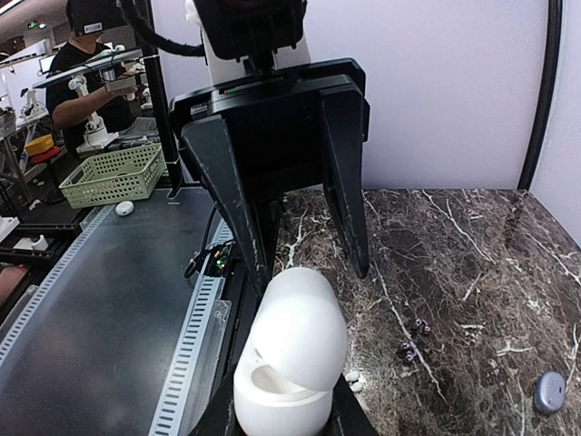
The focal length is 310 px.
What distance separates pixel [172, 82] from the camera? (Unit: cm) 67.5 cm.
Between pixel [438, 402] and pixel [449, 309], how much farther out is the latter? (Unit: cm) 11.9 cm.
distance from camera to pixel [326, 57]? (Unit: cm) 61.5 cm.
